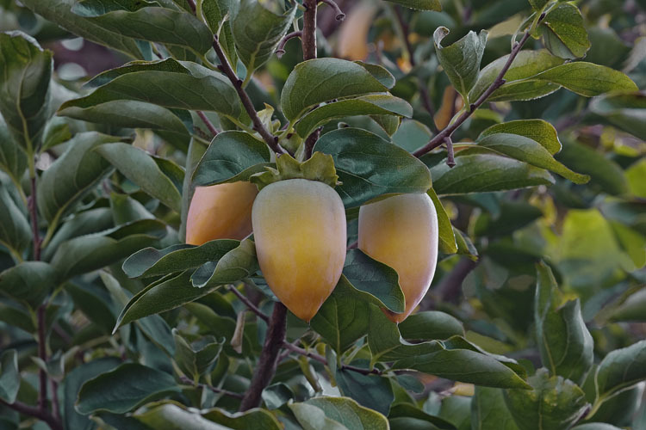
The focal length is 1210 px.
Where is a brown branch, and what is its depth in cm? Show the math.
Pixel: (476, 103)
Edge pixels: (418, 156), (529, 33)
Apparent size = √((529 − 418)² + (156 − 33)²) = 166 px
Real size ≈ 10.1 cm
Distance from the camera = focal length × real size ÷ apparent size = 1210 × 10.1 ÷ 166 = 73.6 cm
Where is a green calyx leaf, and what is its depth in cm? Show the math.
Pixel: (299, 170)
Edge pixels: (251, 175), (334, 168)
Apparent size = √((334 − 251)² + (175 − 168)²) = 83 px
Real size ≈ 4.7 cm
Distance from the camera = focal length × real size ÷ apparent size = 1210 × 4.7 ÷ 83 = 68.5 cm
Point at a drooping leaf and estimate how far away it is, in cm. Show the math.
Pixel: (371, 166)
Edge pixels: (314, 145), (430, 187)
Apparent size = √((430 − 314)² + (187 − 145)²) = 123 px
Real size ≈ 7.1 cm
Distance from the camera = focal length × real size ÷ apparent size = 1210 × 7.1 ÷ 123 = 69.8 cm
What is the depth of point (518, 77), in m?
0.750
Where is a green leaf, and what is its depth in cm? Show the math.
Pixel: (164, 88)
Edge pixels: (65, 101), (234, 89)
Apparent size = √((234 − 65)² + (101 − 89)²) = 169 px
Real size ≈ 9.6 cm
Distance from the camera = focal length × real size ÷ apparent size = 1210 × 9.6 ÷ 169 = 68.7 cm
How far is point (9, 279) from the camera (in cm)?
88.5
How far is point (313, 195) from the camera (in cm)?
66.4
